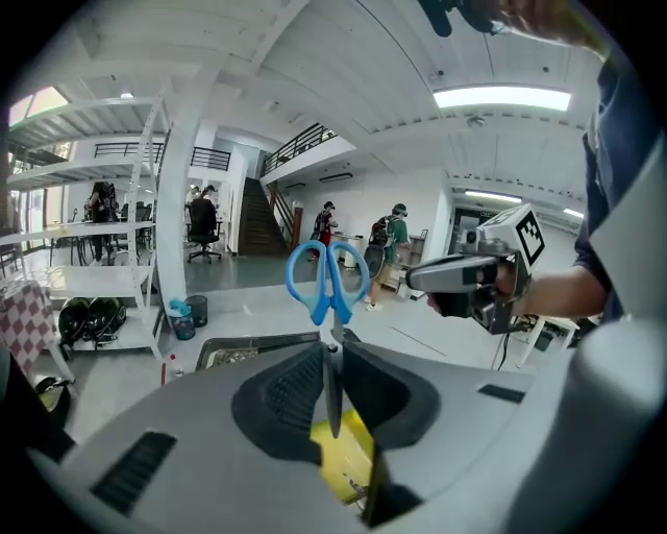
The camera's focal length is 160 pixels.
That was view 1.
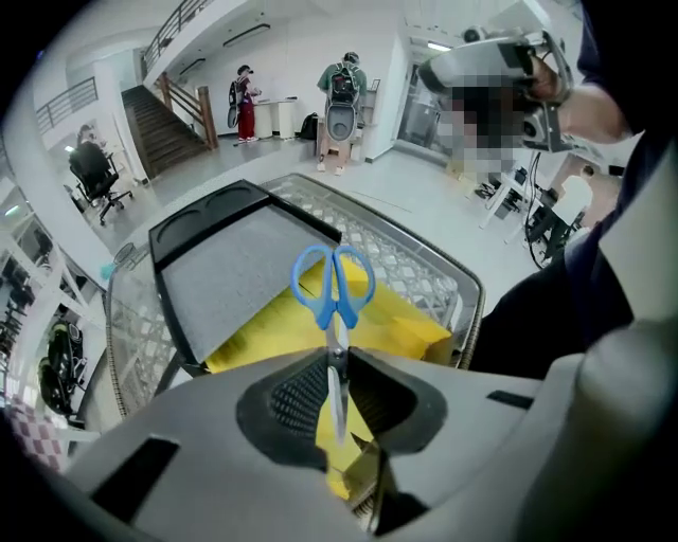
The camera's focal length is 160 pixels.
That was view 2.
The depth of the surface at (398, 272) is 0.28 m.
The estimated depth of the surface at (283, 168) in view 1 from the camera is 4.28 m.
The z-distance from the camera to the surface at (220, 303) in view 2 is 0.13 m.
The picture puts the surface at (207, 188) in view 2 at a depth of 1.27 m.
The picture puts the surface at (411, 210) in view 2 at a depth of 1.70 m.
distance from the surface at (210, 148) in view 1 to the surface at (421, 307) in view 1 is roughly 8.64 m
